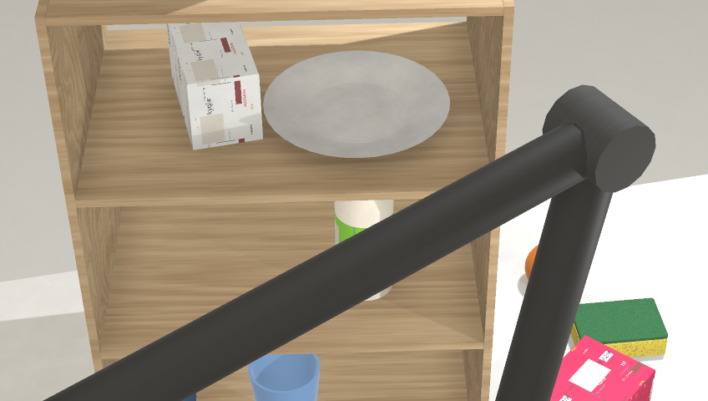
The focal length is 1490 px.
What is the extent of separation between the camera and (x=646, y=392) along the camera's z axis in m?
1.633

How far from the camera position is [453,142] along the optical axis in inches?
55.30

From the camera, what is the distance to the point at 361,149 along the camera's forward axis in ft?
4.516

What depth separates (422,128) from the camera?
1401 millimetres

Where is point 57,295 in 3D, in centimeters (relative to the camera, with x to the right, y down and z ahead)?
(-36.5, 11.6, 182.9)

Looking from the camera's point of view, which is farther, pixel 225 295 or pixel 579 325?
pixel 579 325

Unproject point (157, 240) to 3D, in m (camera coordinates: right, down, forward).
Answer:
(-0.211, 0.043, 1.596)

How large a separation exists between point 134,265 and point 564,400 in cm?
48.0

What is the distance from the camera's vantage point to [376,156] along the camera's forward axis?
1.389 meters

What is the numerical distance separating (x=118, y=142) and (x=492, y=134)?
1.163 ft

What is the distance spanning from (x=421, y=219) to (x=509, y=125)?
7.899 ft

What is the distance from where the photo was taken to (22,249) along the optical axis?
3087 millimetres

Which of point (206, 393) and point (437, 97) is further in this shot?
point (206, 393)

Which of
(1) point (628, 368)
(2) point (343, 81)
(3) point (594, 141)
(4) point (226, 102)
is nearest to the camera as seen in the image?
(3) point (594, 141)

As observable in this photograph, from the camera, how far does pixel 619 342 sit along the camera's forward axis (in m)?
1.713

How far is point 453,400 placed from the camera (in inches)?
65.78

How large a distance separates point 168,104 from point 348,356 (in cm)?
42.3
